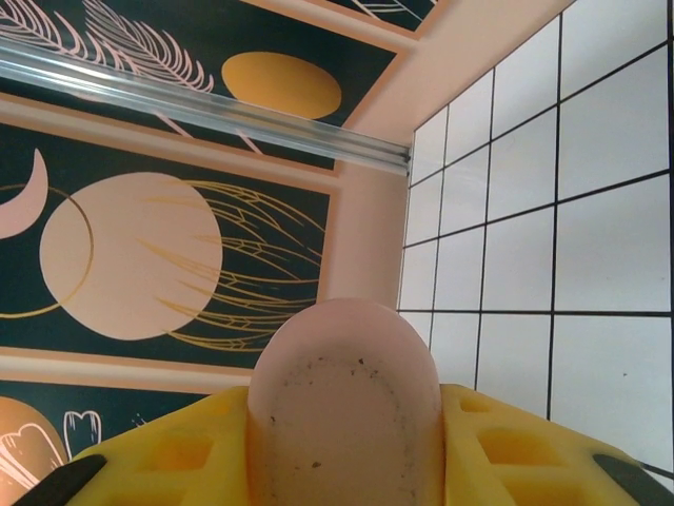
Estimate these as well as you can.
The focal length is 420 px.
Between point column 280, row 256 and point column 619, row 63, the one that comes first in depth is point column 619, row 63.
The range from the camera to point column 351, row 381 is 0.078 meters.
Point column 344, row 199 has a depth from the camera of 0.742 meters.
Between point column 171, row 315 and point column 320, row 393, the nearer to the camera turns out to be point column 320, row 393.
From the look of it, point column 504, row 42 is 0.472 meters from the camera.
The estimated distance from point column 280, row 256 to point column 619, row 63 is 0.508 meters.
Between point column 320, row 393 and point column 351, row 381, the distance is 0.006 meters.
